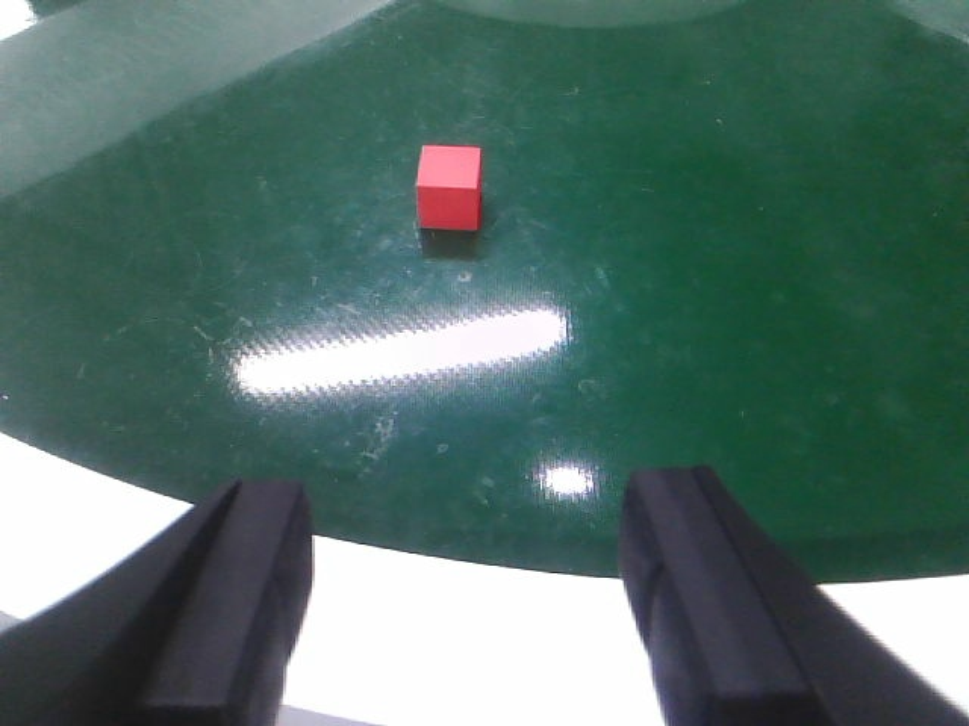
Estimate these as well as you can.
- breadth of the red cube: 0.04 m
- lens-to-red cube distance: 0.42 m
